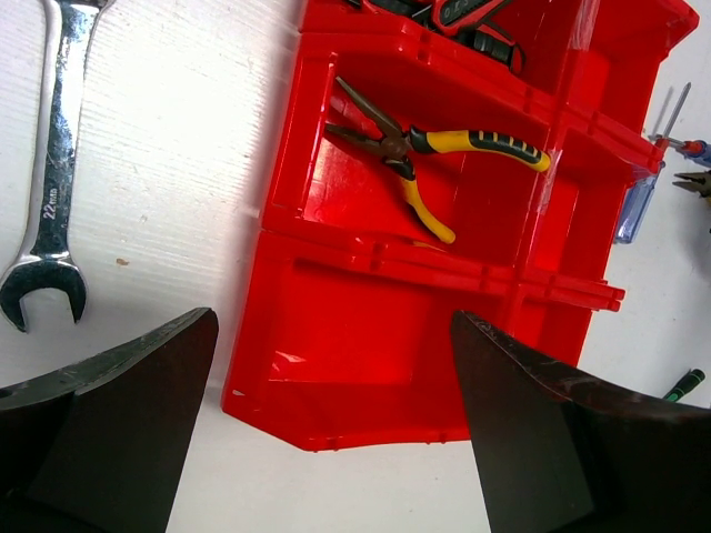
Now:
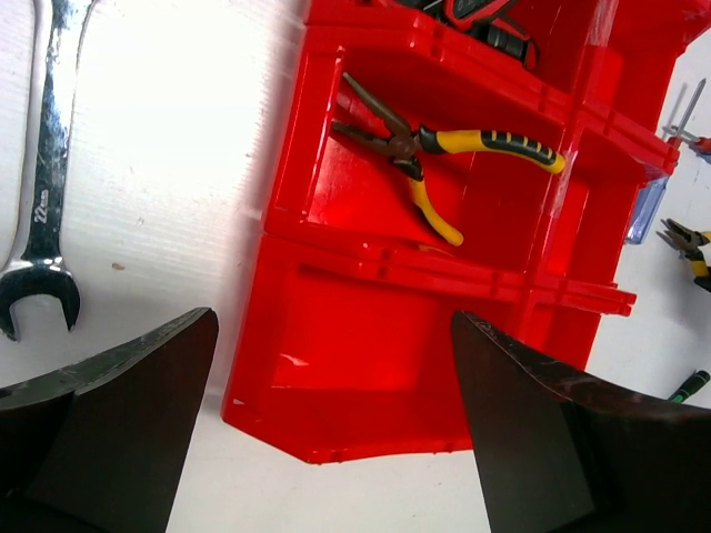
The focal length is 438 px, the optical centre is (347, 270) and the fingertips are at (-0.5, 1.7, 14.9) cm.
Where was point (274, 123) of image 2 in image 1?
[271, 125]
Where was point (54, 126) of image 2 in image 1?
[63, 128]
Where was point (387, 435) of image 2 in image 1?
[381, 424]
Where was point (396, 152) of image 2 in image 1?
[388, 152]
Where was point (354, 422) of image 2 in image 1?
[350, 412]
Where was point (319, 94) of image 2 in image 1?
[313, 97]
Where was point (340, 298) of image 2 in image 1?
[336, 294]
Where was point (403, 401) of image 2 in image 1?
[398, 393]
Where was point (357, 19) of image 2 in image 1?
[348, 26]
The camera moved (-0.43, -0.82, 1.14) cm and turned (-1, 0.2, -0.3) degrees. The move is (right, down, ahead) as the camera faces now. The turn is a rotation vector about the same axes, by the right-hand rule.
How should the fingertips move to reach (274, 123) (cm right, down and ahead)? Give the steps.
Same point in image 1: (271, 125)
Lens distortion: small
Without the rotation = (271, 125) rotated by (1, -0.2, 0.3) degrees = (270, 116)
Disparity in y = 116 − 123 = -7 px, too small to triangulate
Estimated depth ≈ 27.6 cm
Right of the camera = (x − centre x) × depth ÷ focal length = (274 − 347) × 27.6 ÷ 438 = -4.6 cm
Down from the camera = (y − centre y) × depth ÷ focal length = (123 − 270) × 27.6 ÷ 438 = -9.3 cm
Offset = (right, down, depth) − fingertips = (-4.6, -9.3, 27.6) − (-0.5, 1.7, 14.9) = (-4.1, -11.0, 12.7) cm
Between the fingers? no
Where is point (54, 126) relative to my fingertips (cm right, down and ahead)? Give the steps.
Same point in image 1: (63, 128)
Lens distortion: small
Without the rotation = (63, 128) rotated by (1, -0.2, 0.3) degrees = (60, 118)
Disparity in y = 118 − 126 = -8 px, too small to triangulate
Estimated depth ≈ 22.3 cm
Right of the camera ≈ -15.1 cm
Down from the camera ≈ -7.5 cm
Offset = (right, down, depth) − fingertips = (-15.1, -7.5, 22.3) − (-0.5, 1.7, 14.9) = (-14.6, -9.2, 7.4) cm
Between the fingers? no
